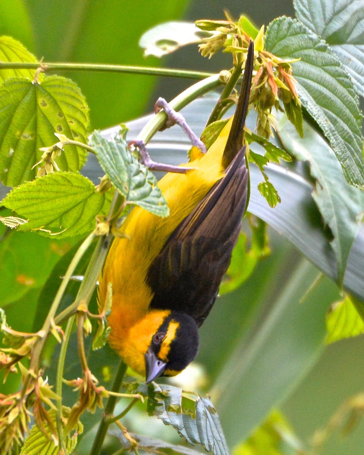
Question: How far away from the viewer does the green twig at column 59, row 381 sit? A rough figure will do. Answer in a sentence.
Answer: In this image, the depth of the green twig at column 59, row 381 is roughly 32 cm.

